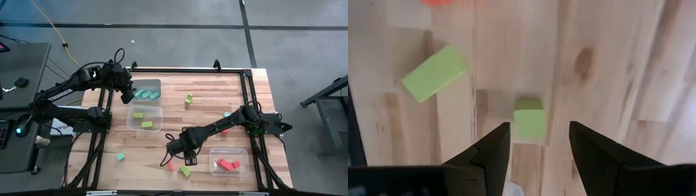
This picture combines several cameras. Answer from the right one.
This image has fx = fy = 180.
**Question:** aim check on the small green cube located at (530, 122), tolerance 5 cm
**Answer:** yes

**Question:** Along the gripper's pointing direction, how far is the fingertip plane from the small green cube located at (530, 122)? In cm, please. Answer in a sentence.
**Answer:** Ignoring sideways offset, the small green cube located at (530, 122) is ahead of the fingertips along the gripper's axis by 5.8 cm.

